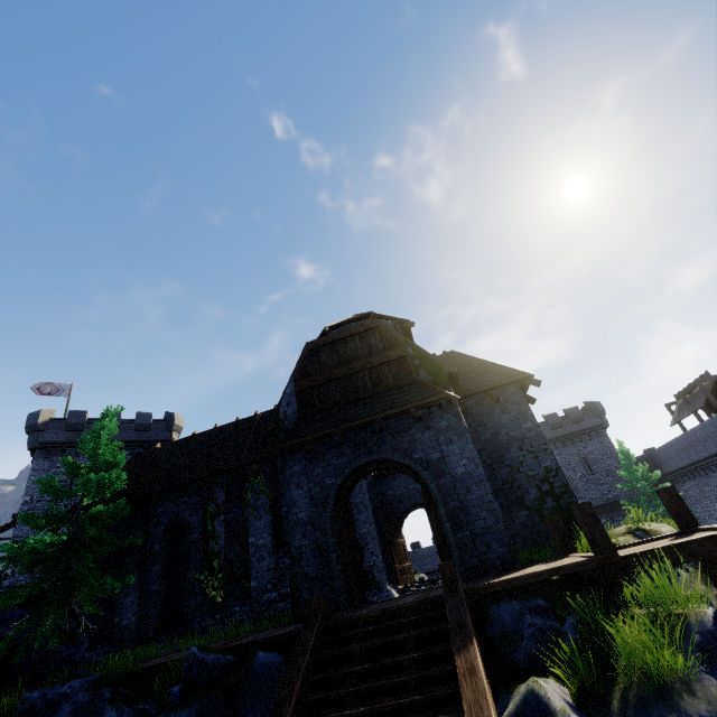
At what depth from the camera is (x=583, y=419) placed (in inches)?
1658

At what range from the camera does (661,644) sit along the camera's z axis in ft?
15.7

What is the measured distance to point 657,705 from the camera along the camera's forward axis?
4.23m

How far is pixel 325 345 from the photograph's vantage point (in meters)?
14.2

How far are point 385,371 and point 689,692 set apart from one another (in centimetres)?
984

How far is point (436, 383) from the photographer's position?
478 inches

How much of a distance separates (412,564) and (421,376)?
39436mm

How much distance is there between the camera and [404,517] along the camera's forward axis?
21156mm

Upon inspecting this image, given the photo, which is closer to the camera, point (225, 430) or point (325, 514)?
point (325, 514)

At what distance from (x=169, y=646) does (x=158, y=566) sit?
3.53 meters

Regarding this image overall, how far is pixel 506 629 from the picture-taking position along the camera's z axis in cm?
677

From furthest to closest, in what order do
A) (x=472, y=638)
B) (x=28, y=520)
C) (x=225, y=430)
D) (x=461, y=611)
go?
1. (x=225, y=430)
2. (x=28, y=520)
3. (x=461, y=611)
4. (x=472, y=638)

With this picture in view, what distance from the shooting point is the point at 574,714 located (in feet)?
14.3

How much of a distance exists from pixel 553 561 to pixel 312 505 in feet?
22.2

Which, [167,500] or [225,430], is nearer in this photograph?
[167,500]

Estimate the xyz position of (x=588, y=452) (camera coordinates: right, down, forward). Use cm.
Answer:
(2641, 1073, 4112)

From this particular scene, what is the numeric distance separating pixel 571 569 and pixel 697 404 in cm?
3674

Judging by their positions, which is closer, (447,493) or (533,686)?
(533,686)

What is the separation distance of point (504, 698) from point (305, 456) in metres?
8.09

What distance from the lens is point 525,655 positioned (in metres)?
6.25

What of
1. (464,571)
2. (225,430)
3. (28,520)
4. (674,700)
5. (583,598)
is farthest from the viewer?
(225,430)

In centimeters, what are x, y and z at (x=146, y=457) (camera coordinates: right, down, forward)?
(-1121, 523, 1892)

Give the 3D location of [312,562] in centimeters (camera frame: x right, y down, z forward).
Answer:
(-137, 602, 1055)
